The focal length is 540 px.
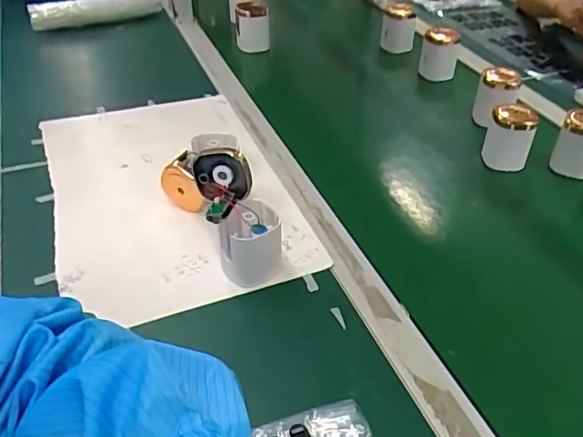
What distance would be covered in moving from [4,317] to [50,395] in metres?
0.077

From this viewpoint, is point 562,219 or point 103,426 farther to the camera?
point 562,219

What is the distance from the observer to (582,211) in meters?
0.674

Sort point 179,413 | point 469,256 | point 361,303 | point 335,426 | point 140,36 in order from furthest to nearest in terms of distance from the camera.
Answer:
point 140,36 > point 469,256 > point 361,303 > point 335,426 > point 179,413

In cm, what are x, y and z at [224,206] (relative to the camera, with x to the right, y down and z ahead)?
(-6.1, -1.1, 50.6)

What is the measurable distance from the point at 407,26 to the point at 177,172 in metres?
0.584

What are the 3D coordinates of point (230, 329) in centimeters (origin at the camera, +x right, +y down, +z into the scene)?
(-5.8, 11.0, 53.6)

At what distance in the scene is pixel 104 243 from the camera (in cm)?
68.2

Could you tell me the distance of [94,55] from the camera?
3.254 ft

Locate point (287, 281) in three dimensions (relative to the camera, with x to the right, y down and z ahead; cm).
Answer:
(-0.2, 6.2, 53.3)

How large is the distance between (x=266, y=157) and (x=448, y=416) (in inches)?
16.34

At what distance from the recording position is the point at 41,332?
13.35 inches

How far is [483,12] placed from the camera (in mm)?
1126

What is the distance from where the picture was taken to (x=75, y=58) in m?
1.008

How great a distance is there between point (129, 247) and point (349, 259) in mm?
265

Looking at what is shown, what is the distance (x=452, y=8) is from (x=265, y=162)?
69.1cm

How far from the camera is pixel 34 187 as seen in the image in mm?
650

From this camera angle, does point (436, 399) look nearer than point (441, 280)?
Yes

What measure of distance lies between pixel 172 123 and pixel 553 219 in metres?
0.535

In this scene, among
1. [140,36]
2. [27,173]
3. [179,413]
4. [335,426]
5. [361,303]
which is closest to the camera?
[179,413]

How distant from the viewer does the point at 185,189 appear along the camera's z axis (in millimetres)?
595

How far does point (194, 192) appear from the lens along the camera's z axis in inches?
23.39

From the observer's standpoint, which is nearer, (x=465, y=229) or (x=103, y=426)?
(x=103, y=426)
